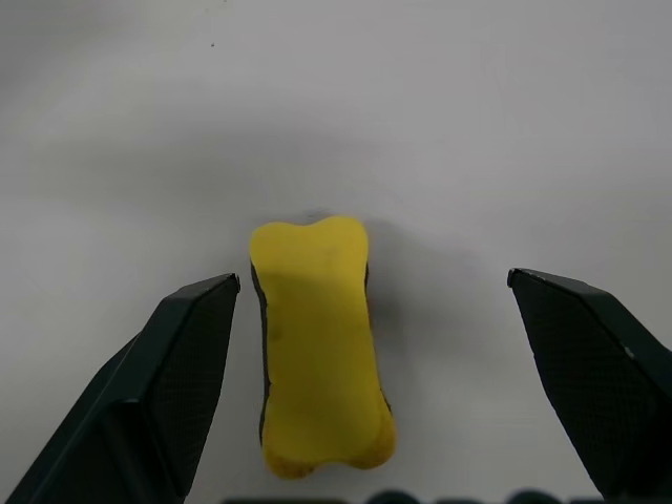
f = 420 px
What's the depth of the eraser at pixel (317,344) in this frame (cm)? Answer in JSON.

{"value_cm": 11.5}

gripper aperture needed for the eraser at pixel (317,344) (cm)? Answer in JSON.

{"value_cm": 3.1}

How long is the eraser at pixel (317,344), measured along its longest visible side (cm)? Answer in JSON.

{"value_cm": 6.8}

